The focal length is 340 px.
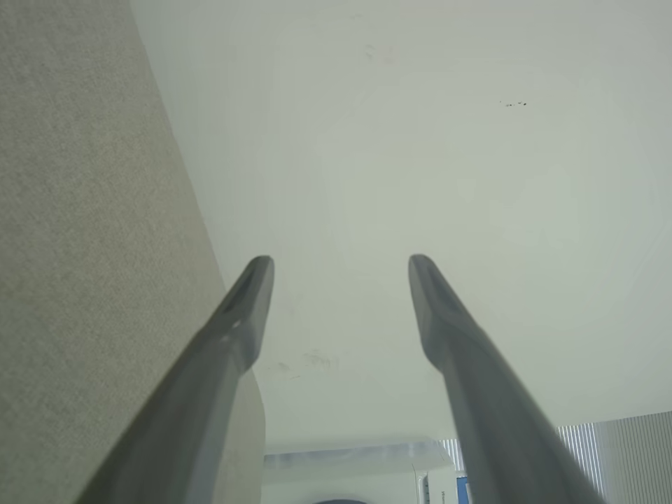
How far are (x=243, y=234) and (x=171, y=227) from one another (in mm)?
341

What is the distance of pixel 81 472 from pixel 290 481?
1184mm

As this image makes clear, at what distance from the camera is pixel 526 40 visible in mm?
507

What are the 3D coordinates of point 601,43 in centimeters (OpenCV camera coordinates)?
(43.4, -34.1, 51.0)

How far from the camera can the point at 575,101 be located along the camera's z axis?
22.25 inches

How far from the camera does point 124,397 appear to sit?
9.84 inches

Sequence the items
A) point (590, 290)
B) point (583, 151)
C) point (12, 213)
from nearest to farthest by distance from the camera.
point (12, 213)
point (583, 151)
point (590, 290)

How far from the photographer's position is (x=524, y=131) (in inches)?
23.41

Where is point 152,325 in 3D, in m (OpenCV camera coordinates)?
(-0.153, 0.061, 0.292)

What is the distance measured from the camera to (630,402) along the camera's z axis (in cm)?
100.9

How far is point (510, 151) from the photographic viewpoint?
61.6 cm

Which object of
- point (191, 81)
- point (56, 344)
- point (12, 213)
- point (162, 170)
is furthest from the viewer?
point (191, 81)

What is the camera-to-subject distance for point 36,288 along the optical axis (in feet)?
0.606

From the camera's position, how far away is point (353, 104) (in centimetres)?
55.1

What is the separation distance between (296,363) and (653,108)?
969 mm

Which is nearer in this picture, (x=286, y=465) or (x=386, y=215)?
(x=386, y=215)

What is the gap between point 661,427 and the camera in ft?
3.284

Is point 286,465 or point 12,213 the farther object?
point 286,465

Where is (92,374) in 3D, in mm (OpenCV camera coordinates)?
(-155, 78, 221)

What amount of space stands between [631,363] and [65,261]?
4.687 ft

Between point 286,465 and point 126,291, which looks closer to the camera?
point 126,291

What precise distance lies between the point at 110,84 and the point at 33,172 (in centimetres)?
11.6

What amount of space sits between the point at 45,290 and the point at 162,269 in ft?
0.419
